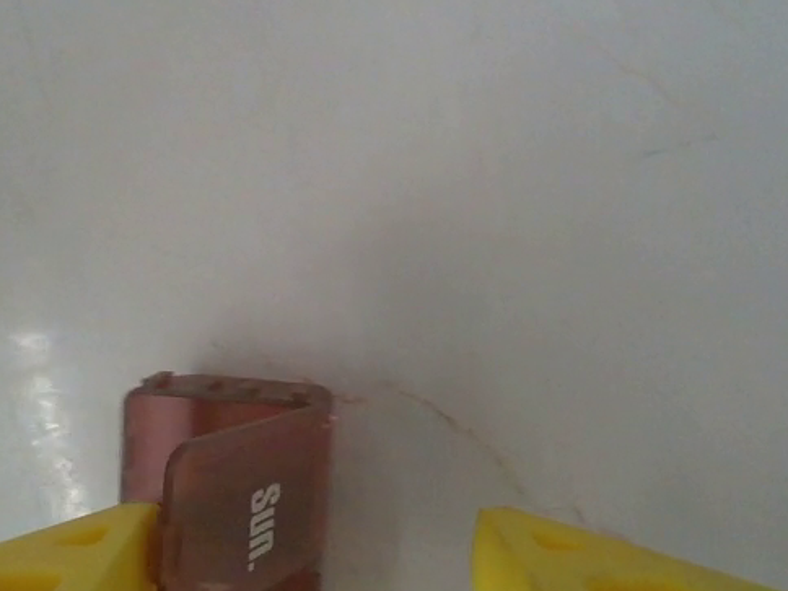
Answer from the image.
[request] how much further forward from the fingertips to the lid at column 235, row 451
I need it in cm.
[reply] About 0.7 cm
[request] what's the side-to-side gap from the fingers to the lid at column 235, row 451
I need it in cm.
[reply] Left 1.3 cm
